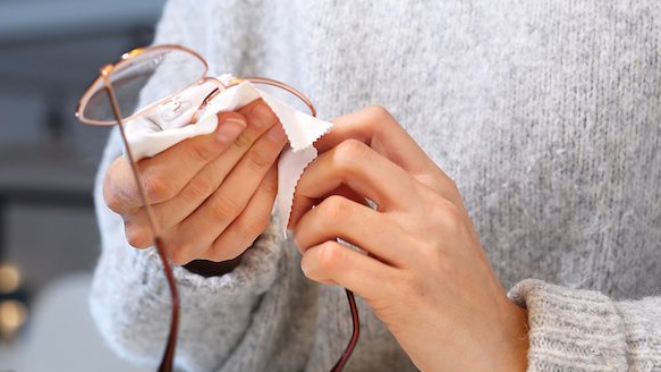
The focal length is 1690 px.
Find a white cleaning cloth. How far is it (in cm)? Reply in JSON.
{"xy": [230, 99], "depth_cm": 74.1}
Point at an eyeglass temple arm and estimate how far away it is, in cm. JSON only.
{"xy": [161, 252], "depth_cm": 67.6}
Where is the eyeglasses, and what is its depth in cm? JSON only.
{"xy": [171, 103], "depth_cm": 76.8}
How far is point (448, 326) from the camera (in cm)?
74.0
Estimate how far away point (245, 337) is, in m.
0.938
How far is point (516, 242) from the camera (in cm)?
90.9
